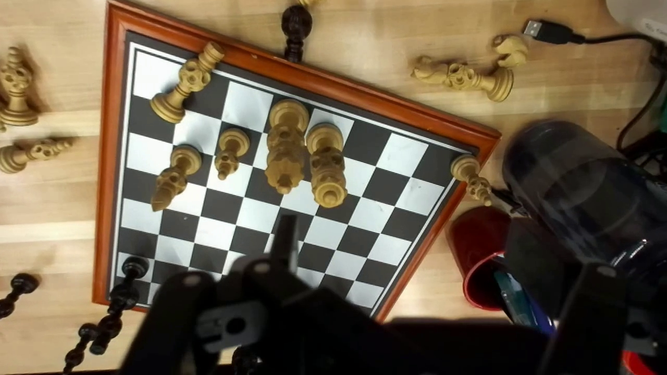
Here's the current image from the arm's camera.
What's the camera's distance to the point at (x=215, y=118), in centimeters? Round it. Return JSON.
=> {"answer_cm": 36}
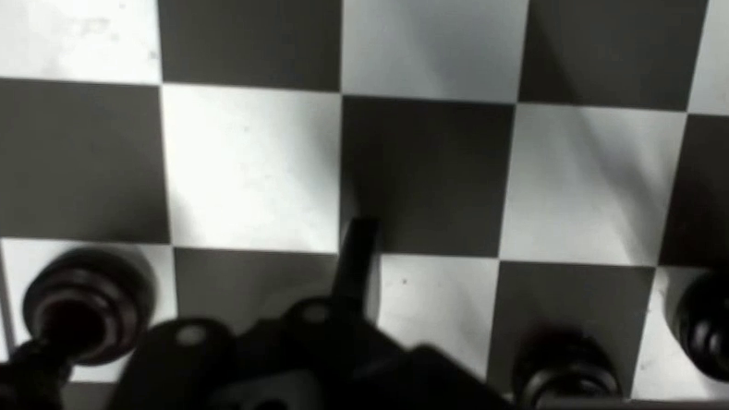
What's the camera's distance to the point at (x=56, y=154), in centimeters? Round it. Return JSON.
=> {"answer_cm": 17}
